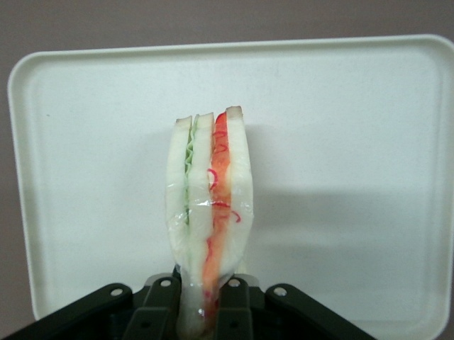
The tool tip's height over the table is 8.7 centimetres.
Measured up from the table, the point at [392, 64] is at 0.0 centimetres.
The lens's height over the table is 24.3 centimetres.
